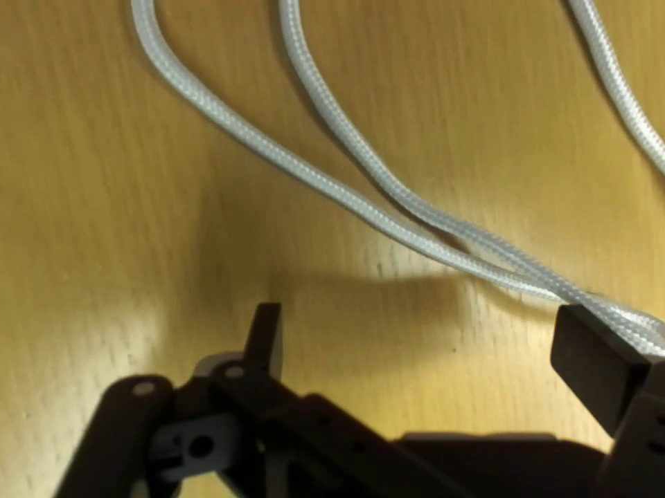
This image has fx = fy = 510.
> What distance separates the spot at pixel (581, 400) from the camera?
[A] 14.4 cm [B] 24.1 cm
A
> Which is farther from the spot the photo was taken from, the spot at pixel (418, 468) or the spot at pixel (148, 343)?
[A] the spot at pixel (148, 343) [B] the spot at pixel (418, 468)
A
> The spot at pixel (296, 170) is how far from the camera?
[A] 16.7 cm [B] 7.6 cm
A
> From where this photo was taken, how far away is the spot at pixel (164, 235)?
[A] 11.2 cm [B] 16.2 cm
B
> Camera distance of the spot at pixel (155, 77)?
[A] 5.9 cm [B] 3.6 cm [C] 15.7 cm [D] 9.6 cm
C
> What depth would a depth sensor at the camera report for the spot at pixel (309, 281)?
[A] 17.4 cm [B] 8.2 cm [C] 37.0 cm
A
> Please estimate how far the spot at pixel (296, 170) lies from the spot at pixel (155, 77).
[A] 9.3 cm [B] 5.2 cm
B
